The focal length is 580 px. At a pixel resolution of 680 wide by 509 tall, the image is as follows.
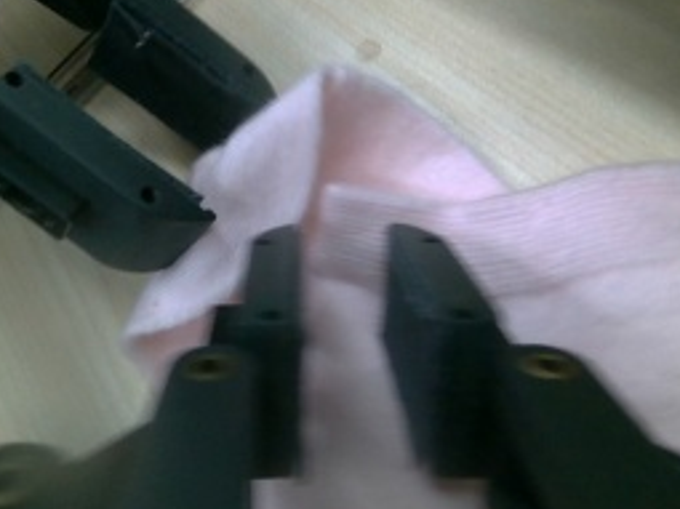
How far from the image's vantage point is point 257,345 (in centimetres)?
6.7

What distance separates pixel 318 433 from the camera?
0.09m

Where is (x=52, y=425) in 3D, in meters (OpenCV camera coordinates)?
(-0.067, 0.040, 0.130)

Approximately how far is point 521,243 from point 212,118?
0.219 feet

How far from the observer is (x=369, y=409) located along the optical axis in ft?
0.30

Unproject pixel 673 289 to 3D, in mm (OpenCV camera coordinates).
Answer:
(47, 5, 86)

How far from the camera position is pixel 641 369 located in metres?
0.09

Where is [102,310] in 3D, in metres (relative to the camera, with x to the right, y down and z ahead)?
(-0.057, 0.013, 0.135)

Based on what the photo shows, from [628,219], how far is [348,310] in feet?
0.15

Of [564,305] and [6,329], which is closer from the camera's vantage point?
[564,305]

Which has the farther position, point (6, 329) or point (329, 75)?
point (6, 329)

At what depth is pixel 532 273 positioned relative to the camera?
94 millimetres

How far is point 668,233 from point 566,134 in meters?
0.03

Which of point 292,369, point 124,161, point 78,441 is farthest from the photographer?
point 78,441

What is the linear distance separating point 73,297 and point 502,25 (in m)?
0.12

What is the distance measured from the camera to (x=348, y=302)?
0.333 feet

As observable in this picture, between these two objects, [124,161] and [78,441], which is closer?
[124,161]

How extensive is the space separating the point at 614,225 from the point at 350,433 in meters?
0.05

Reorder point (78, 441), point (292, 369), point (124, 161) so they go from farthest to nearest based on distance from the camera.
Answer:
point (78, 441) > point (124, 161) > point (292, 369)

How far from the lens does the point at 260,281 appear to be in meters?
0.08

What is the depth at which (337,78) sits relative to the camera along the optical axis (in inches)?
3.90

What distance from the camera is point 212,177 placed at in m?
0.10
